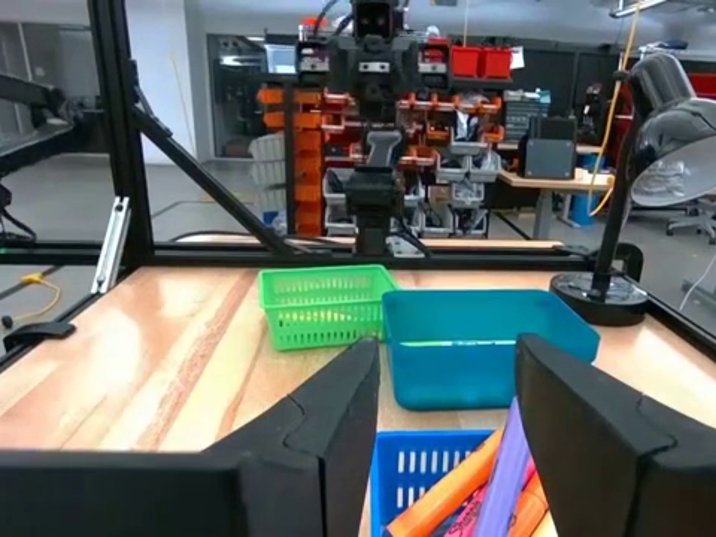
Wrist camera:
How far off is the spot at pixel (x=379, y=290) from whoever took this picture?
58.7 cm

